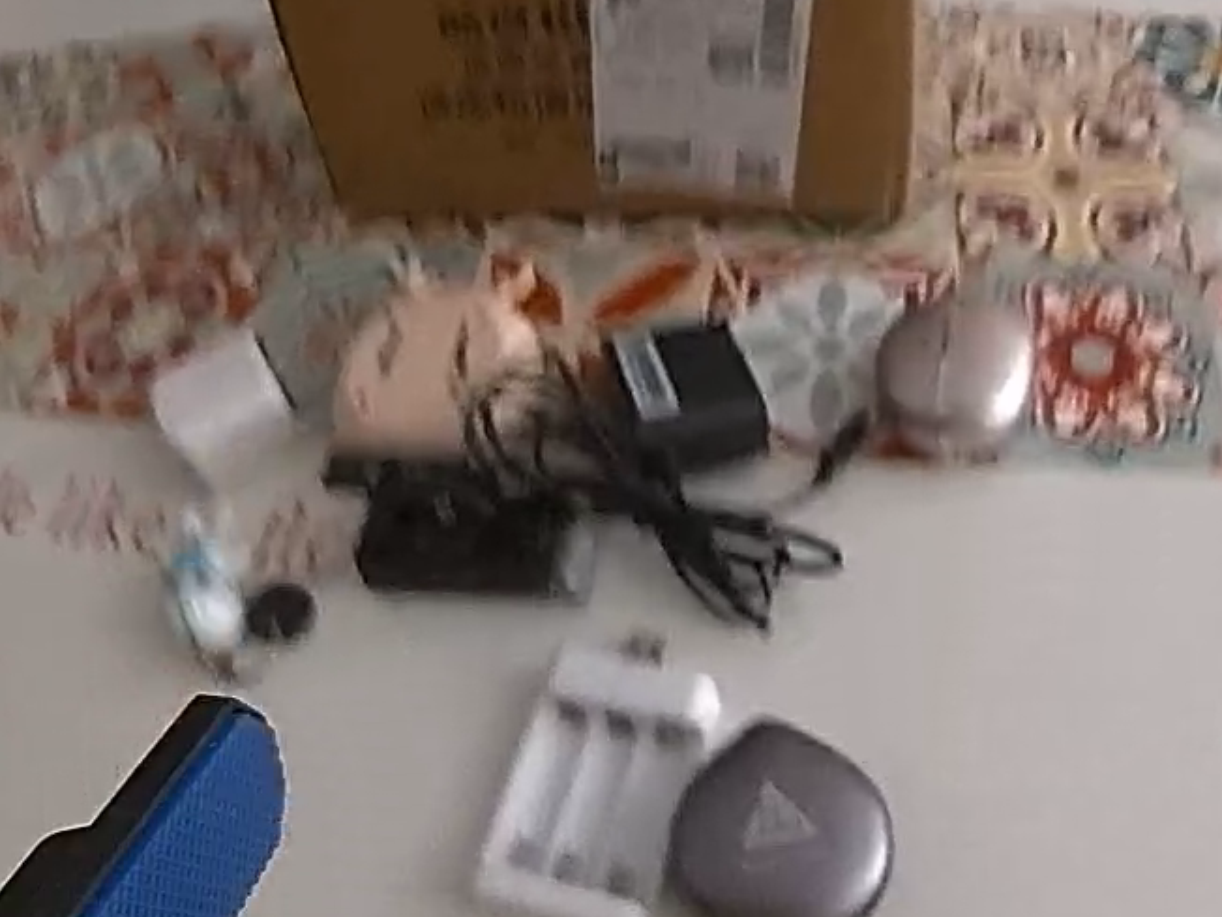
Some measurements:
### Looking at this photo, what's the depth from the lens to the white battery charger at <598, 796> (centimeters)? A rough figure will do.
Approximately 29 centimeters.

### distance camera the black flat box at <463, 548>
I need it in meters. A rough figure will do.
Approximately 0.33 meters.

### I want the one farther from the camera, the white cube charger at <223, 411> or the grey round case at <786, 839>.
The white cube charger.

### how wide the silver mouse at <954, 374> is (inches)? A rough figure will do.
Approximately 2 inches.

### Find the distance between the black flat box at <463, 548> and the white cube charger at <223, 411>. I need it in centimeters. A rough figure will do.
Approximately 11 centimeters.

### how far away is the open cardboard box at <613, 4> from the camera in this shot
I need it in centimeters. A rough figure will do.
Approximately 38 centimeters.

